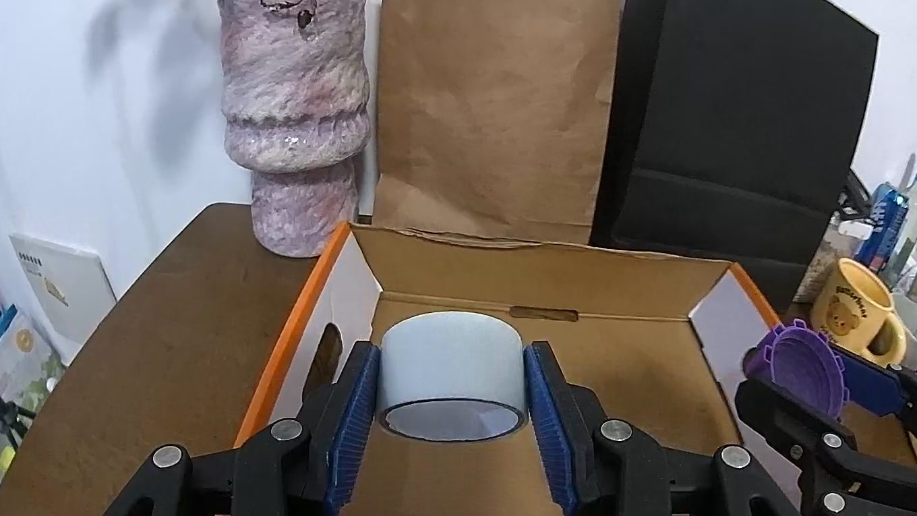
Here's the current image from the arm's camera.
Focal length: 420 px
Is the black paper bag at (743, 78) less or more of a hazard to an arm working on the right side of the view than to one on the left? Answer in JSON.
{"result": "more"}
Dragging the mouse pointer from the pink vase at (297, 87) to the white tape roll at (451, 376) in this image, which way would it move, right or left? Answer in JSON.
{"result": "right"}
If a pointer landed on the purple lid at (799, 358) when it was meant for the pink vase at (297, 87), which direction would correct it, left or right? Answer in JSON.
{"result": "left"}
